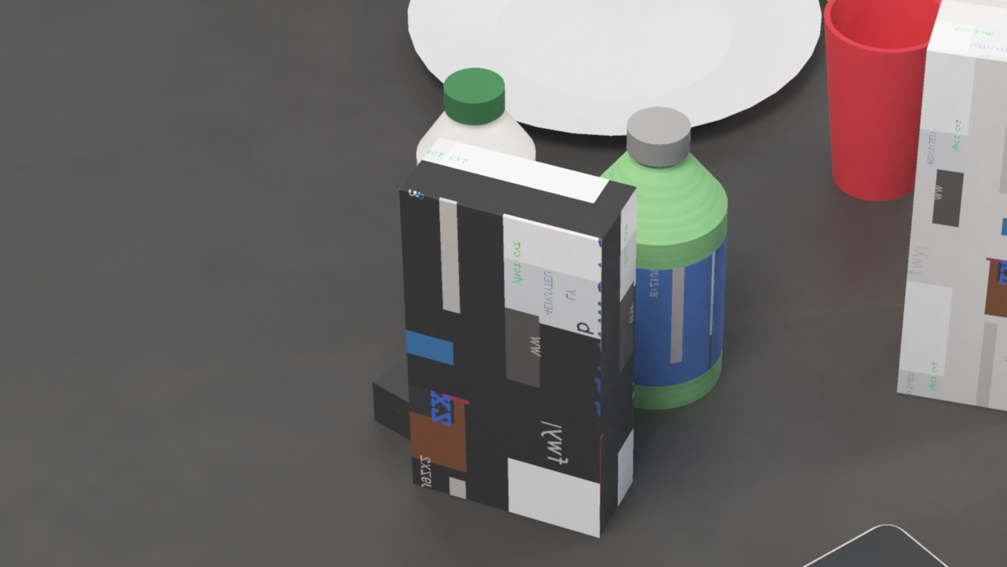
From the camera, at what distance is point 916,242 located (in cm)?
144.9

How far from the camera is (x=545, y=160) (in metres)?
1.662

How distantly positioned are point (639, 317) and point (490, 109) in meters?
0.124

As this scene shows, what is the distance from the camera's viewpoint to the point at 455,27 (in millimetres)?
1742

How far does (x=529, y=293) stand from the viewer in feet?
4.452

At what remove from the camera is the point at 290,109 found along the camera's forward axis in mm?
1703

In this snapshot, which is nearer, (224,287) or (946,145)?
(946,145)

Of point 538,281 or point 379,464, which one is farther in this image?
point 379,464

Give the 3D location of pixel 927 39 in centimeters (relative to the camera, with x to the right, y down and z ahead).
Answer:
(22.3, -12.8, 160.7)

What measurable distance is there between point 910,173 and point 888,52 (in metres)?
0.091

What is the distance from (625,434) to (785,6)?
1.334ft

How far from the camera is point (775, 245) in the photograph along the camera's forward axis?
160.2cm

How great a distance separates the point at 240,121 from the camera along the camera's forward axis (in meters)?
1.694

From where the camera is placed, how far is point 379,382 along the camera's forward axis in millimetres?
1484

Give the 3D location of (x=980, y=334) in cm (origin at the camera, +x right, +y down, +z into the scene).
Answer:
(23.0, 2.4, 147.2)

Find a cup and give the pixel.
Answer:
(876,92)

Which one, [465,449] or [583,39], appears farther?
[583,39]

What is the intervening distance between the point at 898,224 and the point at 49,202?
0.452 metres
